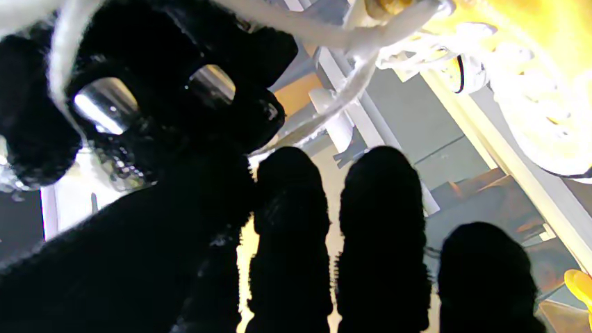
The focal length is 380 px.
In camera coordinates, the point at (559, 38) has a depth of 10 centimetres.
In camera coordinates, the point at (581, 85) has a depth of 11 centimetres.
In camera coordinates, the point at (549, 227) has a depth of 45 centimetres.
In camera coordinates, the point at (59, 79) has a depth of 8 centimetres.
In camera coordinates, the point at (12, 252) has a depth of 279 centimetres.
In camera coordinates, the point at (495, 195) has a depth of 50 centimetres.
